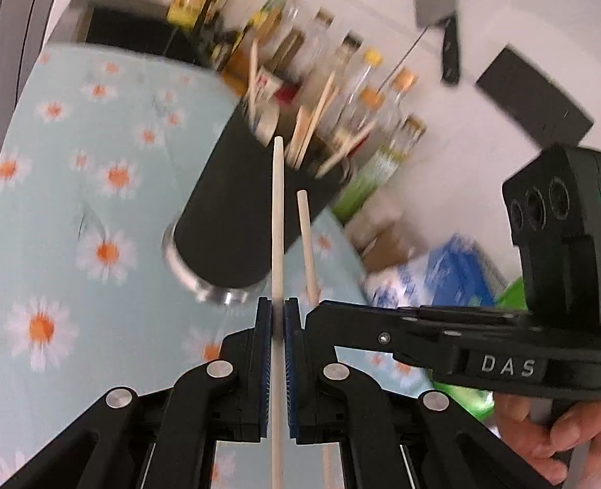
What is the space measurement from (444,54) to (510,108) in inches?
5.25

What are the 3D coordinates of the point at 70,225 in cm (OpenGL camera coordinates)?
(-21.7, 1.5, -24.7)

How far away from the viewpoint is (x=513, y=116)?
13.70 inches

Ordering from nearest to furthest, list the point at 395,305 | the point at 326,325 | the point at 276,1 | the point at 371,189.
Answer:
the point at 326,325 → the point at 395,305 → the point at 371,189 → the point at 276,1

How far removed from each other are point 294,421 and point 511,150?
44.8 centimetres

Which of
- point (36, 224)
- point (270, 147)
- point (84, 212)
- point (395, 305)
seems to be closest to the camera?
point (270, 147)

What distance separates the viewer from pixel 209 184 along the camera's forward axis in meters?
0.242

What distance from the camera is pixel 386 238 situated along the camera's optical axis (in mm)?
444

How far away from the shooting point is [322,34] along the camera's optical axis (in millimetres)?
516

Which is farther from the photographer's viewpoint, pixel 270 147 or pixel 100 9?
pixel 100 9

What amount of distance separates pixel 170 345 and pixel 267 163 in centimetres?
16.7

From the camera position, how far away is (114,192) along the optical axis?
302mm

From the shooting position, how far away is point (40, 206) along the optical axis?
235mm

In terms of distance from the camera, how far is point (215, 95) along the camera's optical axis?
23.00 inches

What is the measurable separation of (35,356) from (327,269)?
35.0 centimetres

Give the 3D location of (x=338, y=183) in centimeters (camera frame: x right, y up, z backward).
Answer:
(2.8, 4.4, -23.0)

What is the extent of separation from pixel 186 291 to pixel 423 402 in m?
0.259

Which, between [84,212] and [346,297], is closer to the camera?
[84,212]

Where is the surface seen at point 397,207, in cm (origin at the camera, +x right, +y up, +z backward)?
(14.3, 5.3, -45.5)

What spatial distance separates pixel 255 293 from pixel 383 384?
18.7cm

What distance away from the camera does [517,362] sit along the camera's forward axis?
0.081 metres

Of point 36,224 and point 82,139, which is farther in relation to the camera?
point 82,139

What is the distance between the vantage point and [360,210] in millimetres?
476
